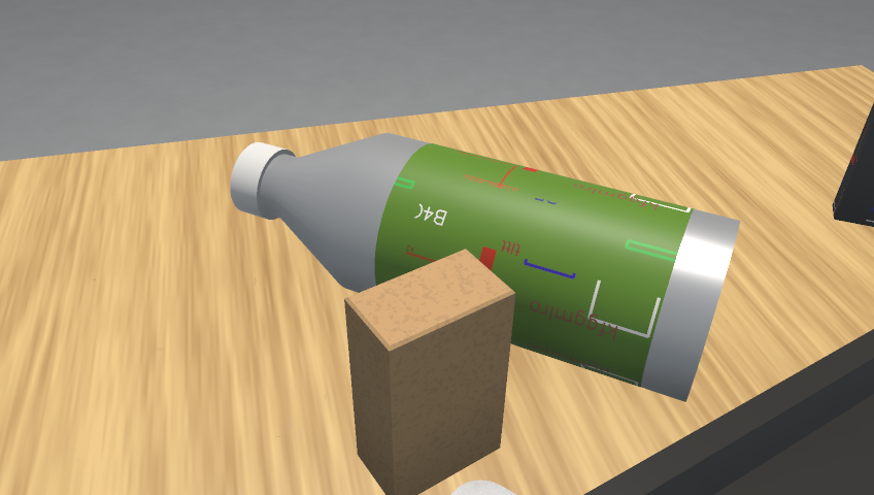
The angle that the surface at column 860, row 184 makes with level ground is 90°.
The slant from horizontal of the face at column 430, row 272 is 0°.
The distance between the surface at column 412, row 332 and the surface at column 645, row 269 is 0.083 m.
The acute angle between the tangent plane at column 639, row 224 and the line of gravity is 79°.
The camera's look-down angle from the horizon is 38°.
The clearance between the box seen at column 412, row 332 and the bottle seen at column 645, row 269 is 0.017 m.
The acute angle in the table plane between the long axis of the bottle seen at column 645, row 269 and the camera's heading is 65°.
